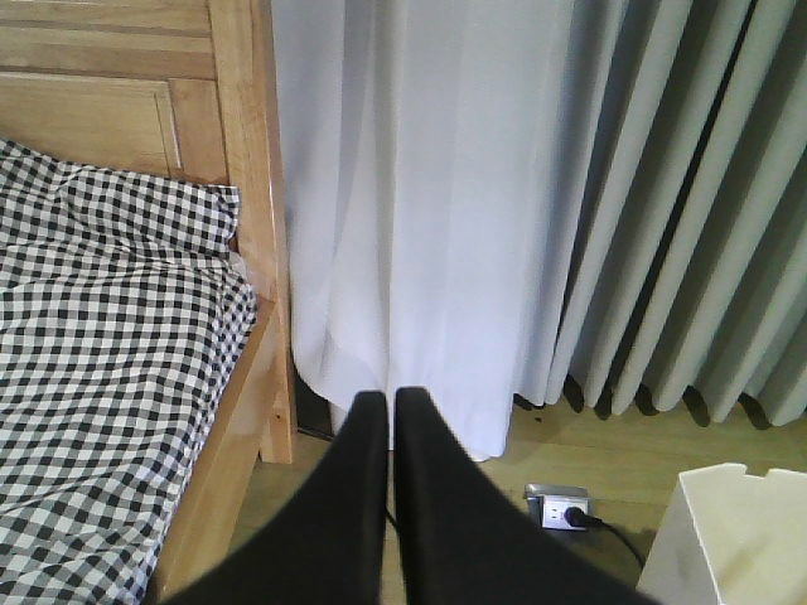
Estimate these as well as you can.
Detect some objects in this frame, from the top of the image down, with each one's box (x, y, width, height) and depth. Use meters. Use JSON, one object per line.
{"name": "wooden bed frame", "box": [0, 0, 296, 599], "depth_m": 0.841}
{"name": "white sheer curtain", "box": [272, 0, 535, 458], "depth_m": 0.991}
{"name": "black white checkered bedding", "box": [0, 141, 256, 461], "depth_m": 0.746}

